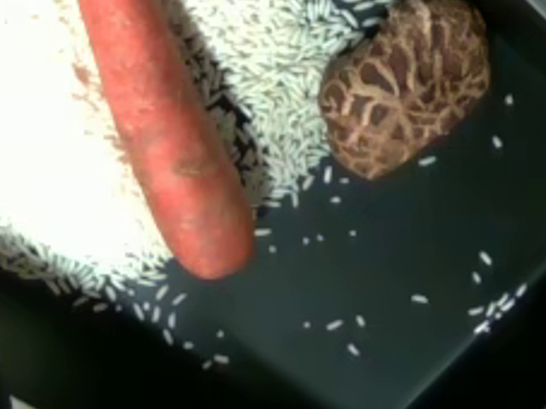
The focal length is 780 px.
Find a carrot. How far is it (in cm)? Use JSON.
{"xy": [193, 191], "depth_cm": 23.1}
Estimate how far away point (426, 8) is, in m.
0.238
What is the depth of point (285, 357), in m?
0.292
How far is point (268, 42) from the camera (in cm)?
24.8
